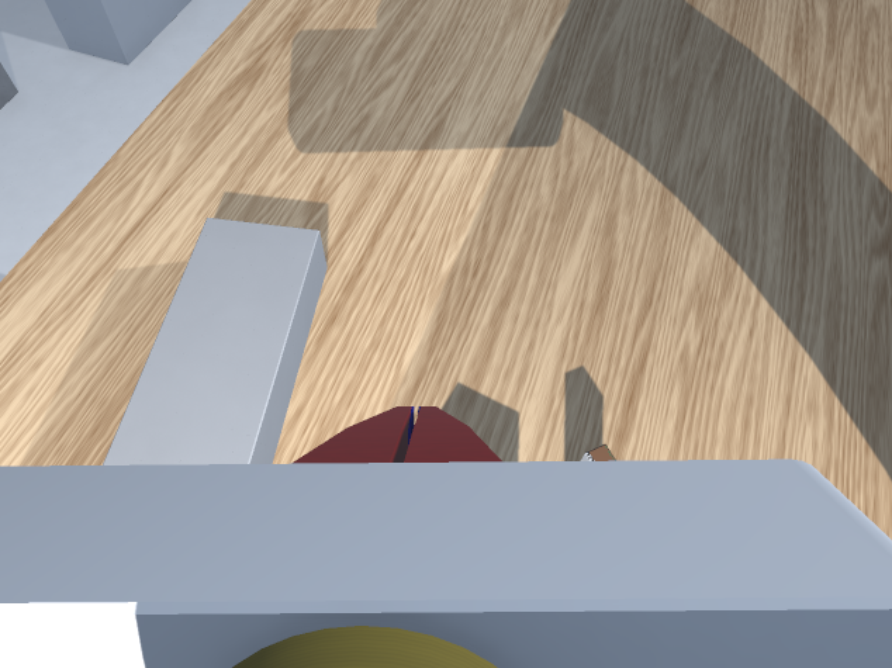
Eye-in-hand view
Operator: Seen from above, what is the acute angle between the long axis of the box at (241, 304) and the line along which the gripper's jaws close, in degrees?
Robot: 83 deg
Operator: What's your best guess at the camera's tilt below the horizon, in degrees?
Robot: 58 deg
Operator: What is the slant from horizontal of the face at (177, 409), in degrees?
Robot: 0 deg
